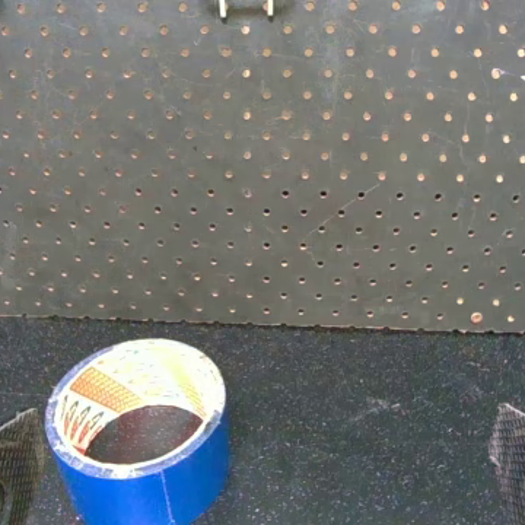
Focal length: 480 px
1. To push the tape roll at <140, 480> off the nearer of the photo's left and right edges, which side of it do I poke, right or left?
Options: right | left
right
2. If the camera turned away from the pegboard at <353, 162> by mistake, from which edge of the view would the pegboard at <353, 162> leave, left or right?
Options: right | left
right
